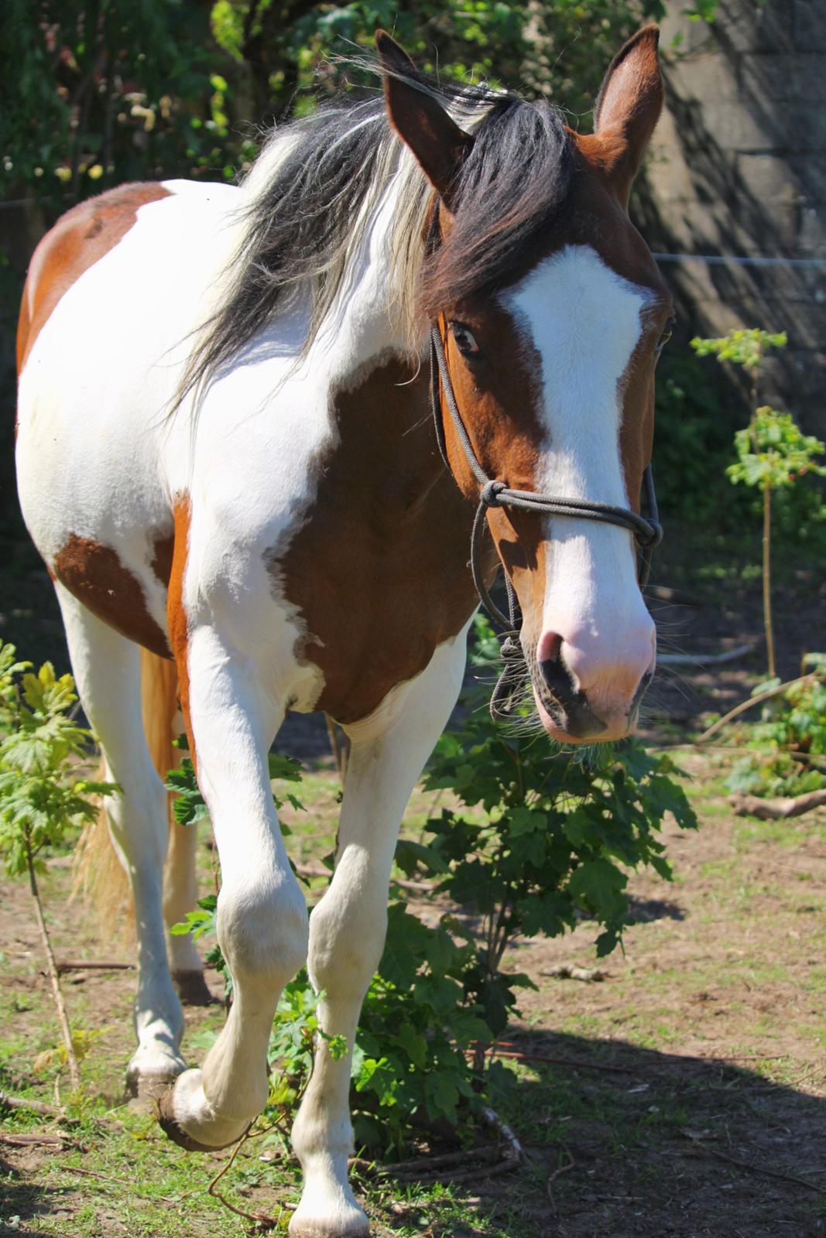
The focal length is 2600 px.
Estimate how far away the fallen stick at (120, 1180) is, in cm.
516.4
